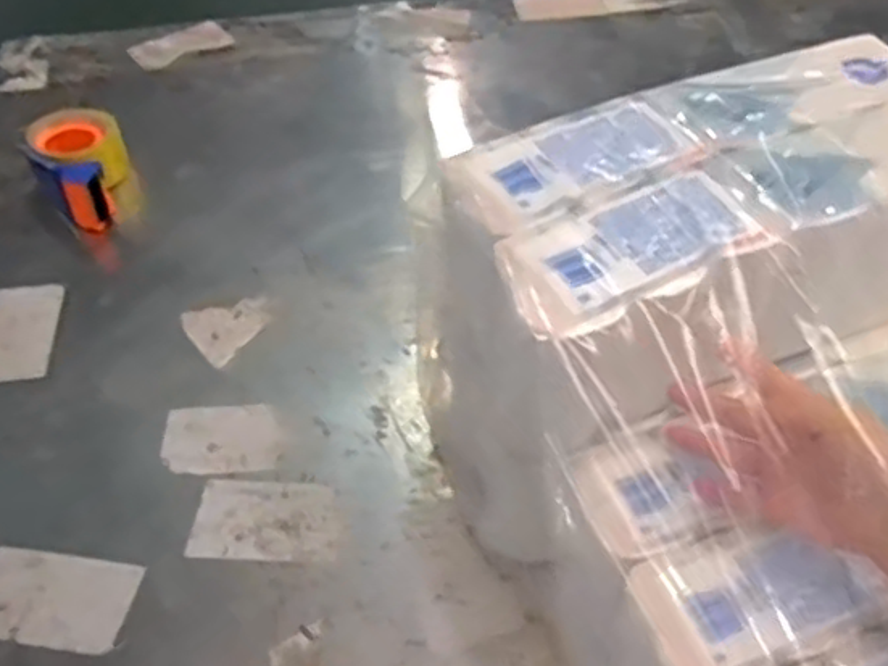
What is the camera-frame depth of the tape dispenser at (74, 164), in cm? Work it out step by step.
Edges: (55, 111), (113, 228)
Actual size across the line of sight ≈ 14.4 cm
Size in the image = √((113 - 55)² + (228 - 111)²) = 131 px
Focal length ≈ 900 px
Depth = focal length × actual size / size in the image = 900 × 14.4 / 131 = 98.9 cm
